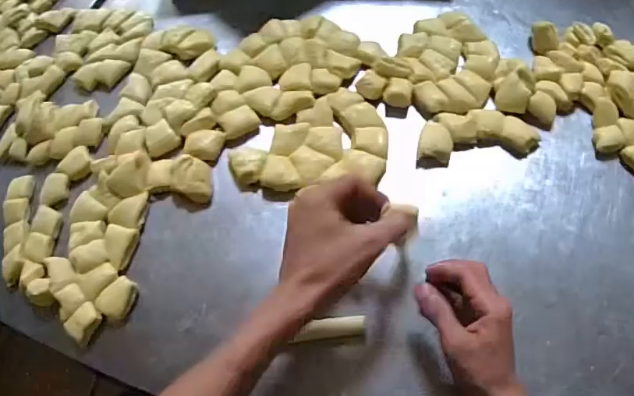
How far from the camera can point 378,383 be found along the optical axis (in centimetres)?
40.3

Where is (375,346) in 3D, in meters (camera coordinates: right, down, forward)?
(0.052, 0.134, 0.419)

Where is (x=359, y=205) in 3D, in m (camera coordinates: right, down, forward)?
(0.033, 0.006, 0.383)

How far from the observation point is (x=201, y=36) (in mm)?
576

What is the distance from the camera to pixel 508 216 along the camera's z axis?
18.25 inches

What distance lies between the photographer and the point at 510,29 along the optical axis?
57.8cm

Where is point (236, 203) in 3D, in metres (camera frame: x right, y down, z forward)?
(-0.082, 0.004, 0.486)

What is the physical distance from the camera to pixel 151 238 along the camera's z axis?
18.83 inches

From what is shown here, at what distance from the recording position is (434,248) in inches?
17.96

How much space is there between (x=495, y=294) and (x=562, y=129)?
0.248m

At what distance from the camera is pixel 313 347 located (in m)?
0.417

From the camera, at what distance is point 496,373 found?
338mm

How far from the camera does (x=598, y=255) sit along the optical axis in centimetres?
43.6
